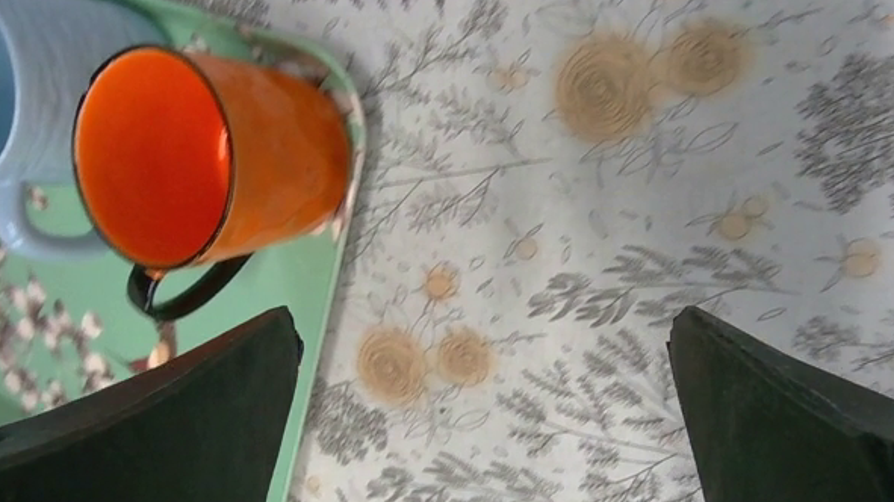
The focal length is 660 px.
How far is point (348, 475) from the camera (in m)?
0.35
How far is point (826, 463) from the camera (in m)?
0.08
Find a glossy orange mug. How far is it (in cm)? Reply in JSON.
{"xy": [259, 170], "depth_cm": 25.4}
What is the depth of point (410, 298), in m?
0.33
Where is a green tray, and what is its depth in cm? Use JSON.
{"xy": [18, 331], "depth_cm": 43.9}
